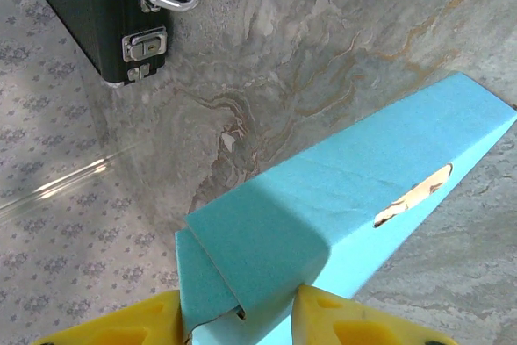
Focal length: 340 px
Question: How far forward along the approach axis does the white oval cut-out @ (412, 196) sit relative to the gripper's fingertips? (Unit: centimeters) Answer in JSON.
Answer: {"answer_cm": 2.8}

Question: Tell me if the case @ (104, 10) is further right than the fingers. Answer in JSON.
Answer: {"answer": false}

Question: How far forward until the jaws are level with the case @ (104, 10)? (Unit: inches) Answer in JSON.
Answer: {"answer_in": 8.2}

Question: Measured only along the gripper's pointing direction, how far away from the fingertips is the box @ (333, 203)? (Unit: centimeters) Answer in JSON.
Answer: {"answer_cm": 1.8}

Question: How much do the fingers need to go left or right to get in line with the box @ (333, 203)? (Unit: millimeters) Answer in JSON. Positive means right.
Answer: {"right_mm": 27}

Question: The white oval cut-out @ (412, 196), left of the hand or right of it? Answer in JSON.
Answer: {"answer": "right"}

